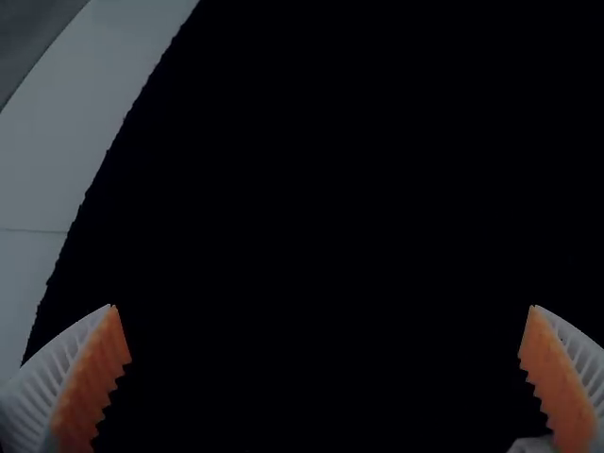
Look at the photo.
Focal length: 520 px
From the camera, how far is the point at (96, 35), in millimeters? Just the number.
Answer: 506
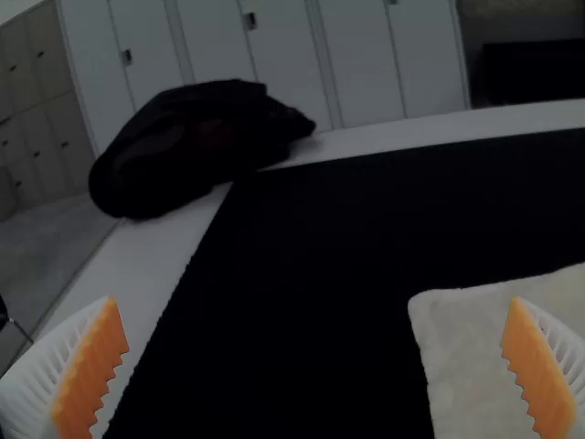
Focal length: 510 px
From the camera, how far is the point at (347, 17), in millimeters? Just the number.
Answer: 3123
